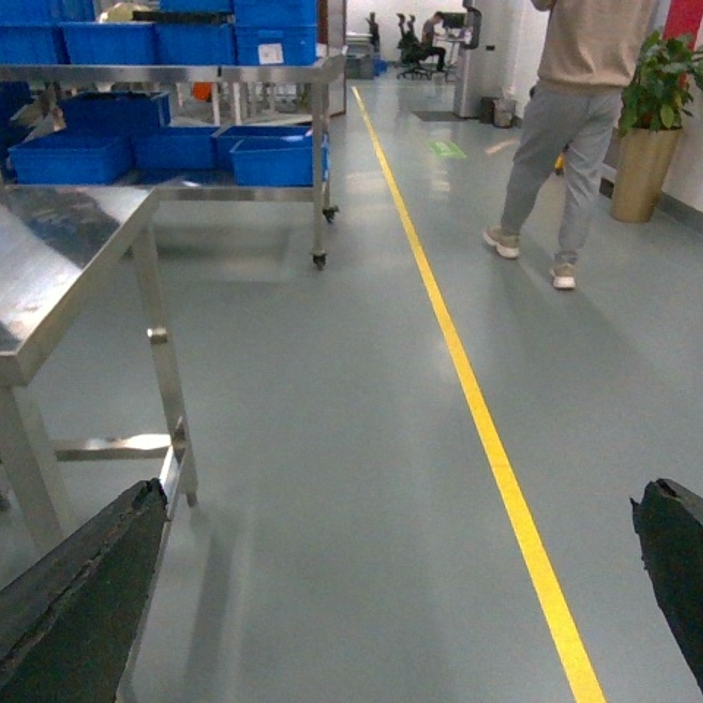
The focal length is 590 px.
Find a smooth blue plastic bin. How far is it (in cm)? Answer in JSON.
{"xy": [299, 40], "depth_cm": 256.6}
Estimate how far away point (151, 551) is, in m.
0.10
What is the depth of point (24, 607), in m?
0.07
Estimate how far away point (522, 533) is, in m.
1.42
